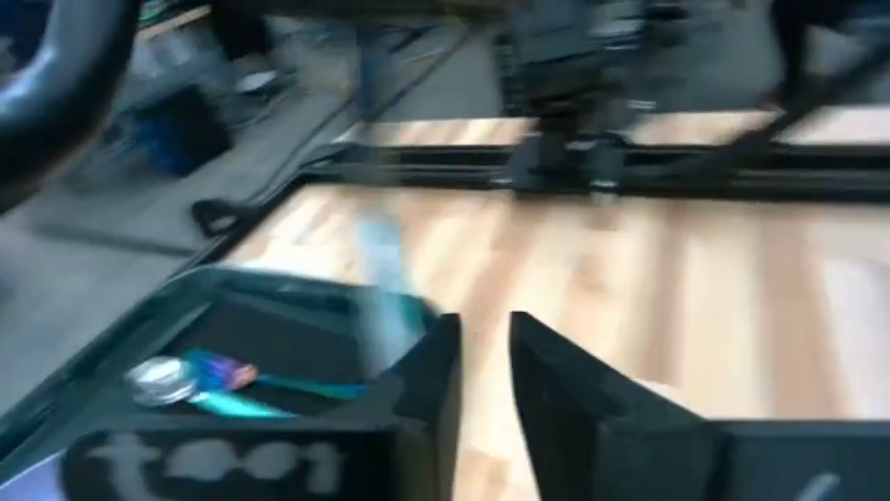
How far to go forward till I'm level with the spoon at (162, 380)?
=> Approximately 8.3 inches
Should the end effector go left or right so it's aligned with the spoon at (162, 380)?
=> Left
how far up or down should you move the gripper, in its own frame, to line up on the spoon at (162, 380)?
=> 6.5 inches down
